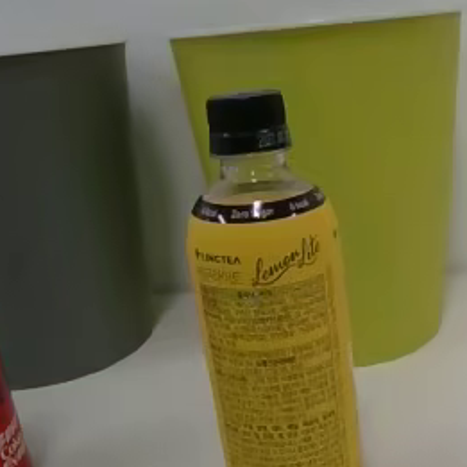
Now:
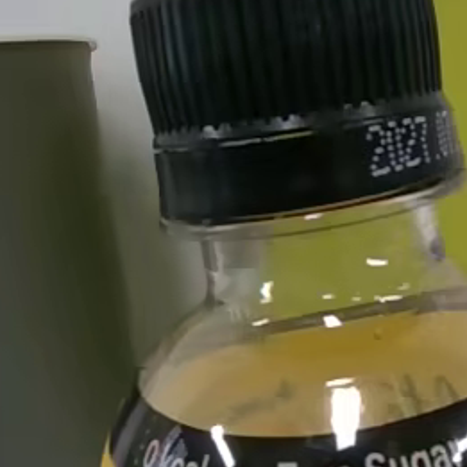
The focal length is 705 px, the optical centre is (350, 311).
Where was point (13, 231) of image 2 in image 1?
[84, 155]
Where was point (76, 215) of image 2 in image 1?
[116, 147]
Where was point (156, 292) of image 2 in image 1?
[153, 204]
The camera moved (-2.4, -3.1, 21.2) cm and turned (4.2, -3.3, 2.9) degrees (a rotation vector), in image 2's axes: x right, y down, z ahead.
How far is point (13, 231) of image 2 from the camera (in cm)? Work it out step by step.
Match in image 1: (84, 155)
Lens distortion: small
Without the rotation = (84, 155) rotated by (-4.2, 3.3, -2.9) degrees = (126, 223)
Disparity in x = 126 - 13 = 113 px
Pixels from centre = 126 - 350 = -224 px
Depth = (focal length * move right - pixels from centre * move ahead) / disparity = (705 * (-2.4) - (-224) * 21.2) / 113 = (-1692 - (-4748.8)) / 113 = 3056.8 / 113 = 27.1 cm
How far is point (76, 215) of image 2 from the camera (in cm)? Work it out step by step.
Match in image 1: (116, 147)
Lens distortion: small
Without the rotation = (116, 147) rotated by (-4.2, 3.3, -2.9) degrees = (157, 214)
Disparity in x = 157 - 76 = 81 px
Pixels from centre = 157 - 350 = -193 px
Depth = (focal length * move right - pixels from centre * move ahead) / disparity = (705 * (-2.4) - (-193) * 21.2) / 81 = (-1692 - (-4091.6)) / 81 = 2399.6 / 81 = 29.6 cm
